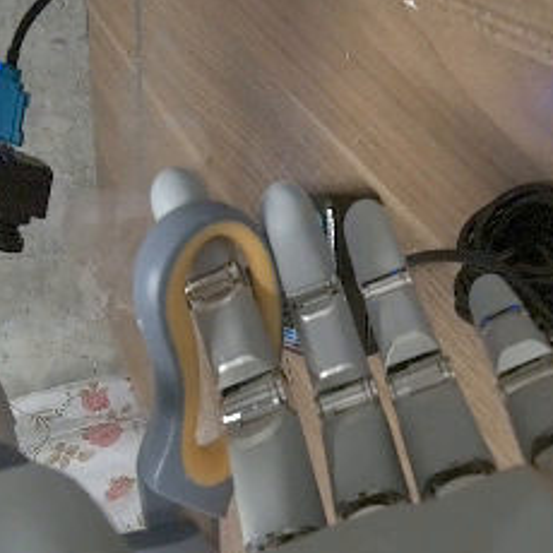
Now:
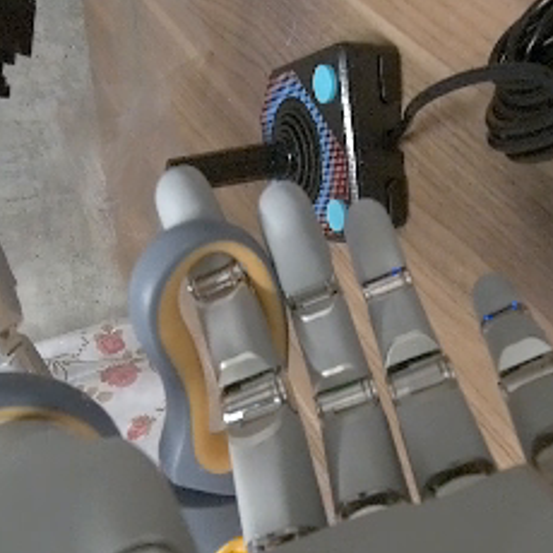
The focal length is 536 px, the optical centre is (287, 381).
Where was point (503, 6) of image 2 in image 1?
[474, 186]
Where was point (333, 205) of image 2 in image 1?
hidden
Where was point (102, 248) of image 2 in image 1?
[93, 306]
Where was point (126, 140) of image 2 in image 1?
[124, 214]
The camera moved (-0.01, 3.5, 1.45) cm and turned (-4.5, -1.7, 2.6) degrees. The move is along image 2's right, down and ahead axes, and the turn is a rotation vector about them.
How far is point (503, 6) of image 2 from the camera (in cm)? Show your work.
In image 1: (474, 186)
Lens distortion: small, but non-square pixels can throw off triangulation
Depth by eye ≈ 21.1 cm
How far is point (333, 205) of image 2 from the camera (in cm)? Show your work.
In image 1: hidden, so can't triangulate
Depth by eye ≈ 28.5 cm
